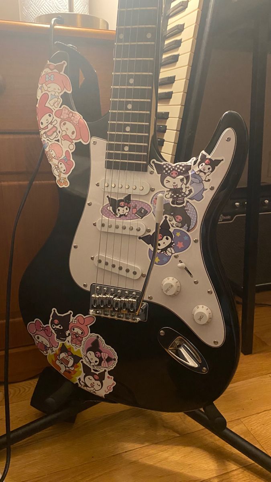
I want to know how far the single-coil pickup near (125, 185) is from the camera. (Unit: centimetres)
64.9 centimetres
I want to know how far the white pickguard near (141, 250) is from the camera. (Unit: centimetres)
65.6 centimetres
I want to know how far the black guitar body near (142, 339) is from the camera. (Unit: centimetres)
66.7 centimetres
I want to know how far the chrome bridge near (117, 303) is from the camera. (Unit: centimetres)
66.5 centimetres
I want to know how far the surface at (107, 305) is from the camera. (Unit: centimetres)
67.0 centimetres
